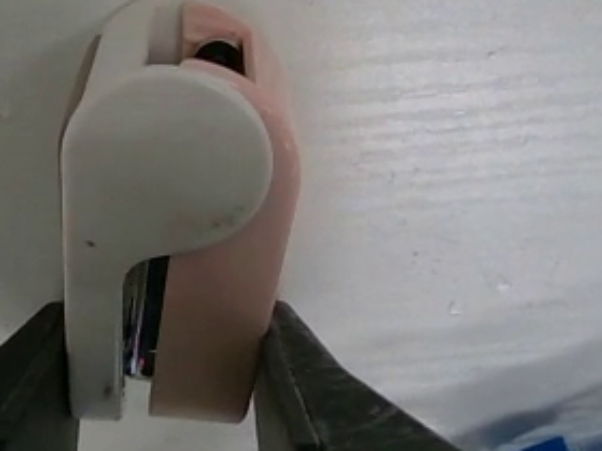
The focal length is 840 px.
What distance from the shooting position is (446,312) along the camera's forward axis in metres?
0.153

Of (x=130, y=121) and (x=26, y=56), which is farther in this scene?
(x=26, y=56)

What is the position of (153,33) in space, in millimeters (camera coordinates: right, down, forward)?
(-20, -25, 110)

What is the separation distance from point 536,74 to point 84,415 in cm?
8.6

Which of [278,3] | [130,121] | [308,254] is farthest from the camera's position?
[308,254]

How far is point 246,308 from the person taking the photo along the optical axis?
116mm

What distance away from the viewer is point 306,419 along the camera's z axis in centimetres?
9.2

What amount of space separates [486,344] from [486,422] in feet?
0.069

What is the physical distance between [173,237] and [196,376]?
0.089 feet

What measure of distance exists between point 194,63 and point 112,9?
0.082ft

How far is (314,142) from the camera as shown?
5.18 inches

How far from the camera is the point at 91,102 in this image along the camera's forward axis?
0.096 metres

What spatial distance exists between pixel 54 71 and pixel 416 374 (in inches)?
3.41

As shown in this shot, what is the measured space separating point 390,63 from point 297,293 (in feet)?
0.145

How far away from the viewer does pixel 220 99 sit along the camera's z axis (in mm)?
97

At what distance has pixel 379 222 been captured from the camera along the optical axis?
0.141 metres

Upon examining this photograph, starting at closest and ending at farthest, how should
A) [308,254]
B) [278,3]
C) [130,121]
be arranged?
[130,121] → [278,3] → [308,254]

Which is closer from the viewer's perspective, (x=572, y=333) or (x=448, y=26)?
(x=448, y=26)

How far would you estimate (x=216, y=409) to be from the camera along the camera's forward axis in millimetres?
129

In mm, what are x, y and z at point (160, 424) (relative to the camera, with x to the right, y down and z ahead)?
(-28, 39, 163)

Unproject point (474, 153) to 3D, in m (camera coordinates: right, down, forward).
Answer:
(0.027, -0.011, 0.135)

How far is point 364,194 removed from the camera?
13.8 cm

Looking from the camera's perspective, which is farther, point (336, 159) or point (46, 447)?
point (336, 159)
